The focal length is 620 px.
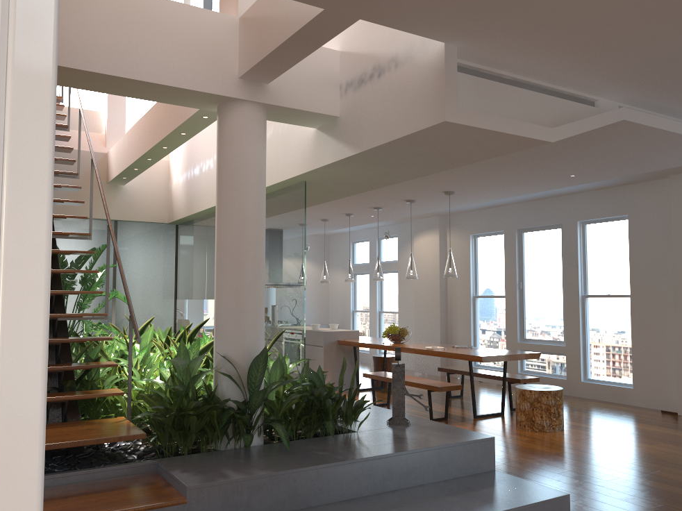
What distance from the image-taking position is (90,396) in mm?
3888

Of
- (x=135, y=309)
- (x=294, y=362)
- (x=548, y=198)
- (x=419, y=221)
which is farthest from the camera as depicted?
(x=419, y=221)

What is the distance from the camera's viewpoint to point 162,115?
5.51 metres

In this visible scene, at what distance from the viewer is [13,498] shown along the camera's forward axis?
1.31ft

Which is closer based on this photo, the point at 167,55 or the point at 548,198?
the point at 167,55

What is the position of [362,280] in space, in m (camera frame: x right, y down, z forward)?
(0.44, 0.52, 12.87)

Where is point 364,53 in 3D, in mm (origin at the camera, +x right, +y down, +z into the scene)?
(155, -1349, 4109)

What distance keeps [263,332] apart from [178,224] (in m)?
4.47

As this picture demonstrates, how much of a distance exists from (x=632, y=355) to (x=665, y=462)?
284cm

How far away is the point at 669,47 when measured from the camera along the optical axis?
3.46 m

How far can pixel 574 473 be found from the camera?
15.0ft

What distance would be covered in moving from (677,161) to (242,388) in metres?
4.33

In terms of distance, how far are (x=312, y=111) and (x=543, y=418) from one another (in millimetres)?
3774

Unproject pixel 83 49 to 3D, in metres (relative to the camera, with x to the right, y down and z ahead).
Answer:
(-1.45, -1.16, 3.48)

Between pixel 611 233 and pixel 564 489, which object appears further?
pixel 611 233

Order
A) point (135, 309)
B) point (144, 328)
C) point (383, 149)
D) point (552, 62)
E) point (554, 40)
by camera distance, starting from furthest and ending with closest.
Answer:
point (135, 309)
point (144, 328)
point (383, 149)
point (552, 62)
point (554, 40)

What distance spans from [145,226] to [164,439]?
189 inches

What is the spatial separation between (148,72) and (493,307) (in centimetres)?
715

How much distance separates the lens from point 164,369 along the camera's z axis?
166 inches

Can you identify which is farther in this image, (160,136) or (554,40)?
(160,136)

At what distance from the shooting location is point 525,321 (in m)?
9.03

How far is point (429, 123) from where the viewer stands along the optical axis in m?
3.49

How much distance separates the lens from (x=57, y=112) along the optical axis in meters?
7.56
